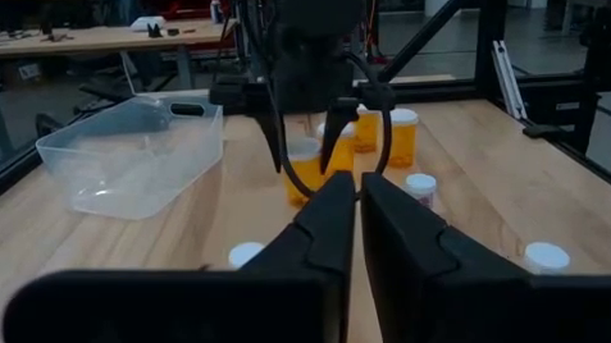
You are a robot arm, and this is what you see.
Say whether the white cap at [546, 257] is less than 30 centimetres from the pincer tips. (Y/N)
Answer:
Y.
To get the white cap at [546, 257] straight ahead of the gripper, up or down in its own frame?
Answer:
Down.
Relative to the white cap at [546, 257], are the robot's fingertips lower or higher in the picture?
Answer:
Higher.
